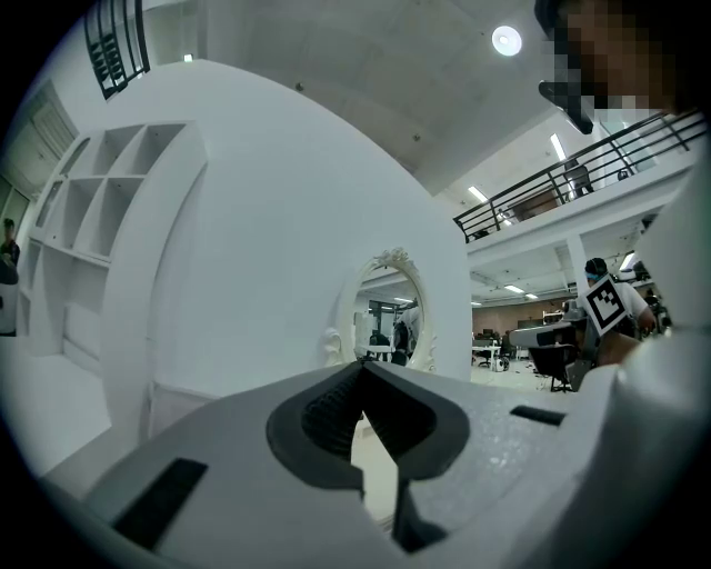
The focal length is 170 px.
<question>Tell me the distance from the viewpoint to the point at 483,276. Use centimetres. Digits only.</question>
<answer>394.6</answer>
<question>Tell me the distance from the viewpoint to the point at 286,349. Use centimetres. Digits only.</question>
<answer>60.6</answer>
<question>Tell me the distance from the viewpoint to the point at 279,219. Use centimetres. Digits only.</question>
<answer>68.0</answer>
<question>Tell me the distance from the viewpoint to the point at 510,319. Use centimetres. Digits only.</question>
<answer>511.2</answer>
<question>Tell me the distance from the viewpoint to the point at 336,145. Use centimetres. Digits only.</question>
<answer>89.6</answer>
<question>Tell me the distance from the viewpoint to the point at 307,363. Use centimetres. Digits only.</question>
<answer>62.8</answer>
